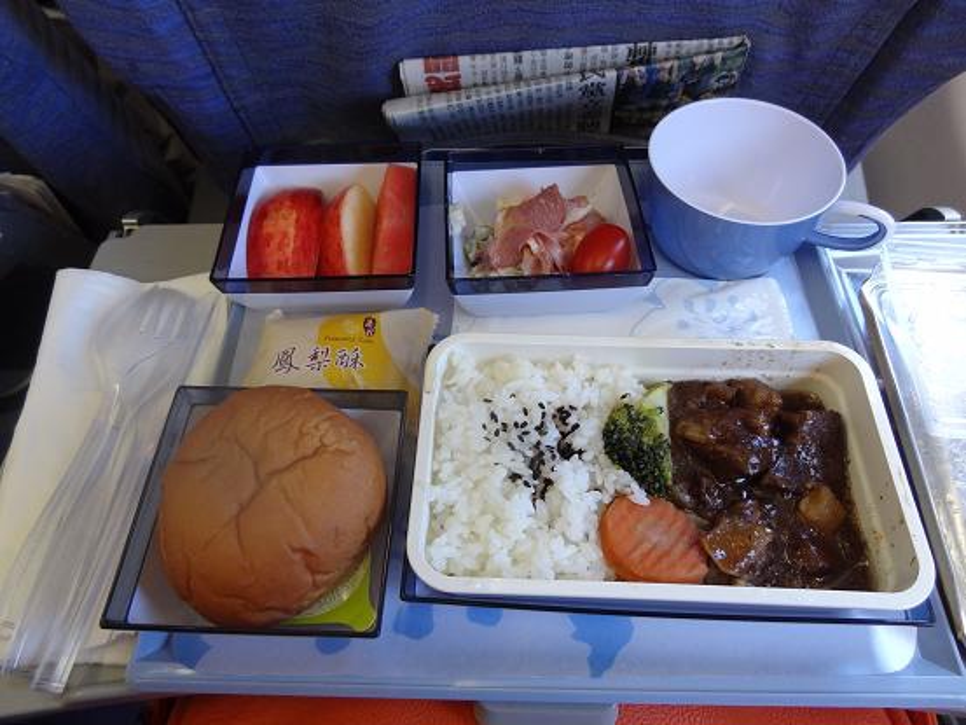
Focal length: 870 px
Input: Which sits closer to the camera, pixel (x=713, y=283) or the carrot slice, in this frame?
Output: the carrot slice
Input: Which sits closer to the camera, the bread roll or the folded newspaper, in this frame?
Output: the bread roll
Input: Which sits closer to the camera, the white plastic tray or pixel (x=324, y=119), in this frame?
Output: the white plastic tray
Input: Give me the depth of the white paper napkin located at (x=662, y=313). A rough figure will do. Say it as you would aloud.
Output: thirty-six centimetres
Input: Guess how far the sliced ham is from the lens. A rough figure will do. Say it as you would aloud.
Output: thirty-five centimetres
